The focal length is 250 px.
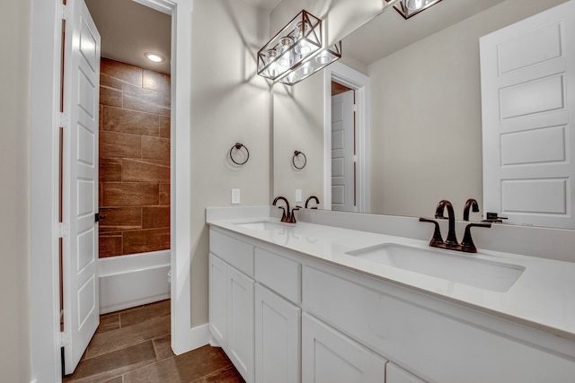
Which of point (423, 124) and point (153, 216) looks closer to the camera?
point (423, 124)

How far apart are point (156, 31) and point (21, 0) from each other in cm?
117

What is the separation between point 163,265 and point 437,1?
9.86 feet

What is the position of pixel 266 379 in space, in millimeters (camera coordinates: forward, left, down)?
(1119, 93, 834)

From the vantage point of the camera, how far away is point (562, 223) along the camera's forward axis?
32.7 inches

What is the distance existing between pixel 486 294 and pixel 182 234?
1.64 m

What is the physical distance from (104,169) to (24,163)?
53.6 inches

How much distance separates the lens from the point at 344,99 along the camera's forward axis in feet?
5.12

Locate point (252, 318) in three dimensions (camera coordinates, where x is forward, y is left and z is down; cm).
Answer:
(122, 17, 61)

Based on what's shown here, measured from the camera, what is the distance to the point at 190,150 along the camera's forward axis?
176cm

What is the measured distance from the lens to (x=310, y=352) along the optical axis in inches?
35.0

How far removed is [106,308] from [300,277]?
7.54 ft

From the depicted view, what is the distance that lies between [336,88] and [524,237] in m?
1.23

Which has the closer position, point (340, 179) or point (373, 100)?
point (373, 100)

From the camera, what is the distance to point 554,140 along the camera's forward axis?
2.69 ft

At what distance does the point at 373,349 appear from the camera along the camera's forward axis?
69 cm

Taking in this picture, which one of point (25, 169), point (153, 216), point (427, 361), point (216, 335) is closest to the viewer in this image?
point (427, 361)

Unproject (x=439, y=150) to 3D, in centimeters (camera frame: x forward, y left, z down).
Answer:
(111, -67, -18)

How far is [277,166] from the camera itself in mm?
2066

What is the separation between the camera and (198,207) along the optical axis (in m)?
1.79

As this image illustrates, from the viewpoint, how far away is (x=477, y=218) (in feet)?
3.28

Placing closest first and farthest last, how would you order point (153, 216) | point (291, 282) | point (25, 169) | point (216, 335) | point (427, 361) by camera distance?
point (427, 361) < point (291, 282) < point (25, 169) < point (216, 335) < point (153, 216)
